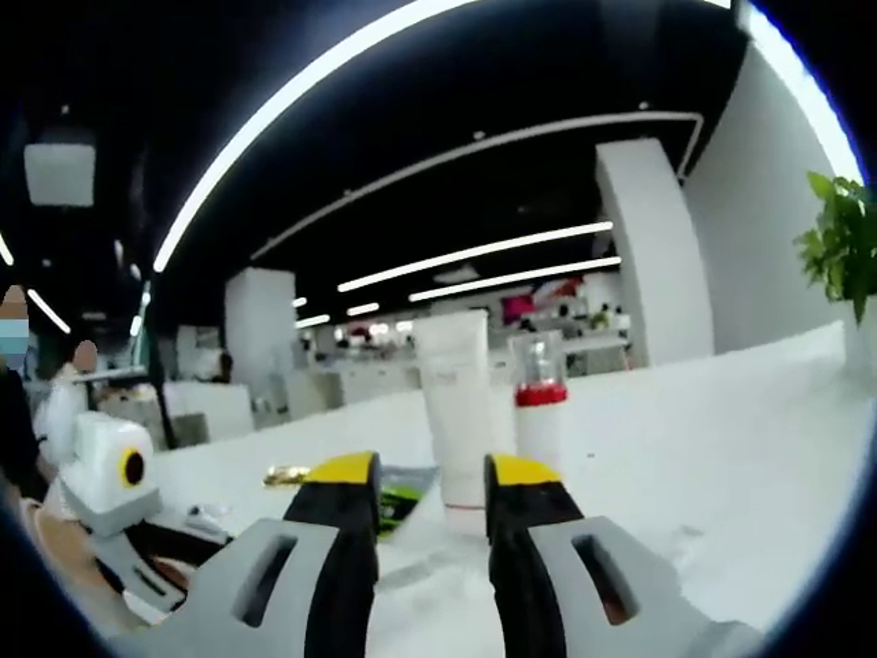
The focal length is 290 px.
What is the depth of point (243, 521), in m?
0.22
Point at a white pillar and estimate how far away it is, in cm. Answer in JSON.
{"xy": [655, 240], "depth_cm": 178.2}
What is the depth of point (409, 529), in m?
0.22
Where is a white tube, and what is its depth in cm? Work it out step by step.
Position in the image: (452, 342)
Endpoints: (431, 424), (490, 421)
Span in the image = sqrt((490 - 431)^2 + (424 - 421)^2) = 59 px
Physical span ≈ 4.4 cm
Depth = focal length * physical span / span in the image = 290 * 4.4 / 59 = 21.6 cm
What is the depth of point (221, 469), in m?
0.35
